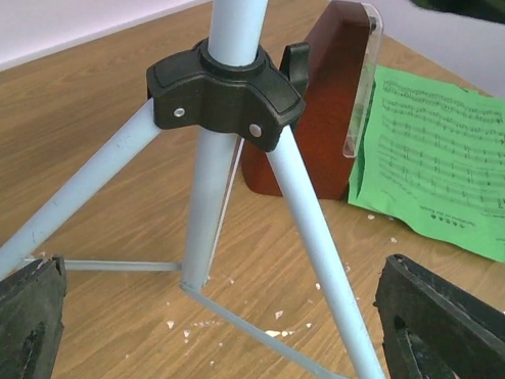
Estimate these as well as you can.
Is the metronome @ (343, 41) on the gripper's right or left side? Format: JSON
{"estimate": "right"}
